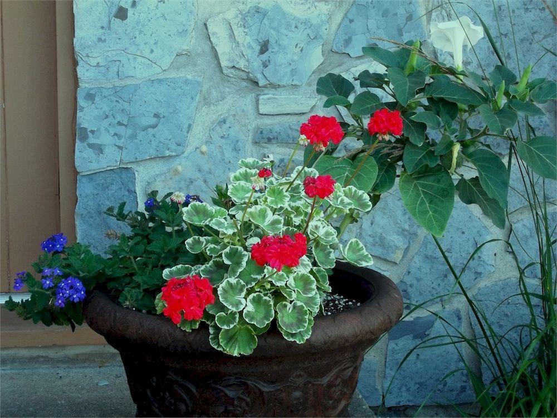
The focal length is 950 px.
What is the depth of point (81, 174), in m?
1.80
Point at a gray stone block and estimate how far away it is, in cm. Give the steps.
Pixel: (134, 121)
Edges: (76, 141), (196, 100)
Span in the image = √((196 − 76)² + (141 − 100)²) = 127 px
Physical span ≈ 23.9 cm
Depth = focal length × physical span / span in the image = 950 × 23.9 / 127 = 178.8 cm
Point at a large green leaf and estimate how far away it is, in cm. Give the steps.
Pixel: (428, 197)
Edges: (419, 169), (440, 234)
Span in the image = √((440 − 419)² + (234 − 169)²) = 68 px
Physical span ≈ 10.2 cm
Depth = focal length × physical span / span in the image = 950 × 10.2 / 68 = 142.5 cm
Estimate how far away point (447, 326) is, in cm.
195.7
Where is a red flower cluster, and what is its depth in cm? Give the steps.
Pixel: (280, 251)
Edges: (251, 255), (307, 246)
Span in the image = √((307 − 251)² + (255 − 246)²) = 57 px
Physical span ≈ 7.5 cm
Depth = focal length × physical span / span in the image = 950 × 7.5 / 57 = 125.0 cm
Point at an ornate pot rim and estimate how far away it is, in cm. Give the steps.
Pixel: (268, 342)
Edges: (99, 333), (402, 311)
Span in the image = √((402 − 99)² + (333 − 311)²) = 304 px
Physical span ≈ 43.5 cm
Depth = focal length × physical span / span in the image = 950 × 43.5 / 304 = 135.9 cm
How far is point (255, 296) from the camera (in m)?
1.33
